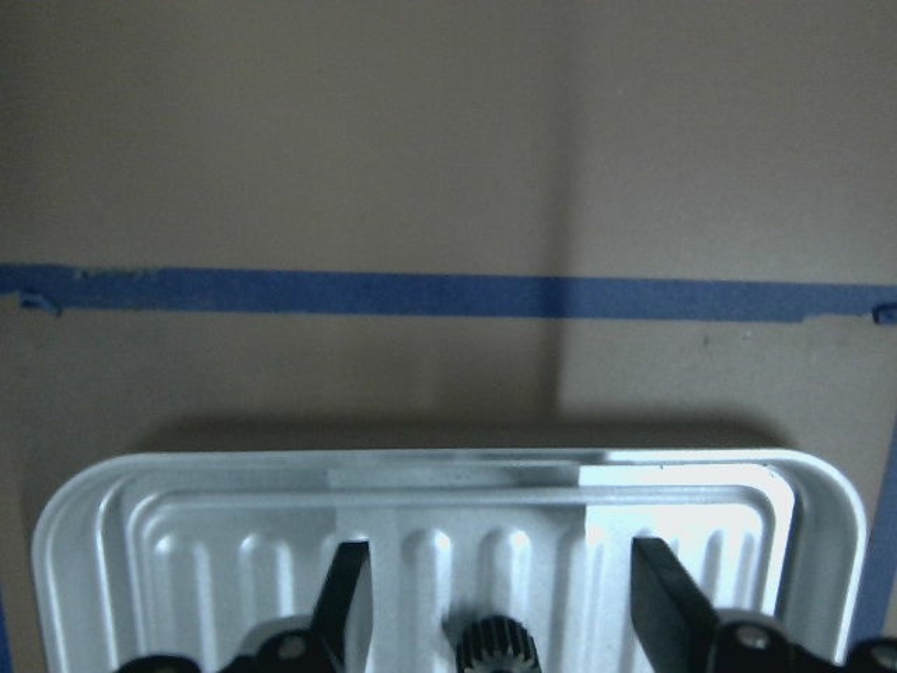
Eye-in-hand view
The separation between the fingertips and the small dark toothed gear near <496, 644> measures 22 mm.
